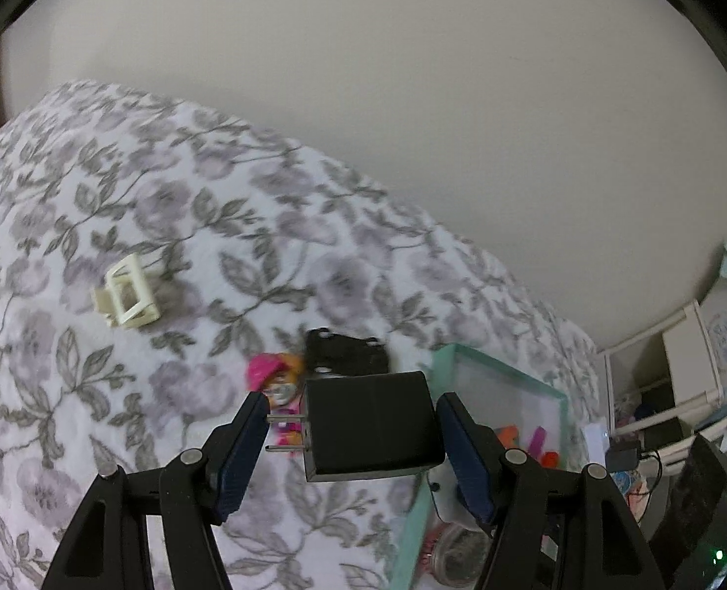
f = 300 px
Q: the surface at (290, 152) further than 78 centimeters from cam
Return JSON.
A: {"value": false}
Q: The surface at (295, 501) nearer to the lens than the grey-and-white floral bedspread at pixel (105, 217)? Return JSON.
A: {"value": true}
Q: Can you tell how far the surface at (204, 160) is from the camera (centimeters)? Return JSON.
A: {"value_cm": 29.2}
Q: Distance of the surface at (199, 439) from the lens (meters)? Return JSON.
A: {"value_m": 0.174}
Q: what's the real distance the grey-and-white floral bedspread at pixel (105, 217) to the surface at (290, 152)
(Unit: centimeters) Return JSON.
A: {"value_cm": 23.9}
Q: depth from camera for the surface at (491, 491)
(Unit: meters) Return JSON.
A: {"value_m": 0.061}
